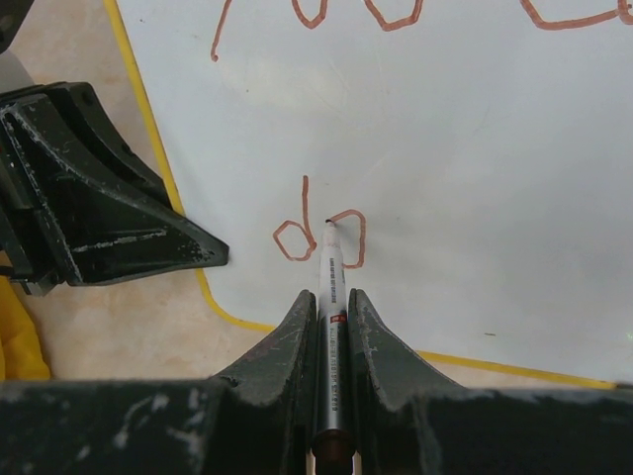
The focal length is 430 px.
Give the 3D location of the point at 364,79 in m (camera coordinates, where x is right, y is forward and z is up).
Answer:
(0.020, 0.170, 0.063)

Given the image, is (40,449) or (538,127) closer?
(40,449)

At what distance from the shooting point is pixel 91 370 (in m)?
0.34

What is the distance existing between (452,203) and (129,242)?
0.18 m

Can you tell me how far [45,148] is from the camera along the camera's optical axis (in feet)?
0.69

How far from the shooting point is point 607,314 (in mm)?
195

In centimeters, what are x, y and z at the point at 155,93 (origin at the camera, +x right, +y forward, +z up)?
(-7.5, 20.5, 6.7)

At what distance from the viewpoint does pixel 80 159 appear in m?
0.22

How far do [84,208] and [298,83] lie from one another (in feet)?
0.45

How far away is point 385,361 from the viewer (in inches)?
3.39

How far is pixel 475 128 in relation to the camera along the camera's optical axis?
167 mm

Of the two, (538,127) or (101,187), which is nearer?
(538,127)

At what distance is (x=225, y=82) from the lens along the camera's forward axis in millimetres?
191

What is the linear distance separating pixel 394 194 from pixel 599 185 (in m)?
0.09

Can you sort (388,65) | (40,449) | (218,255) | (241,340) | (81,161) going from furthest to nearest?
(241,340), (218,255), (81,161), (388,65), (40,449)

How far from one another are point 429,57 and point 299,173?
7.9 cm

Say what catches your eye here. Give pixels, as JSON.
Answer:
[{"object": "marker", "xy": [329, 277]}]

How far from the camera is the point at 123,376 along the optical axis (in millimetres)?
327
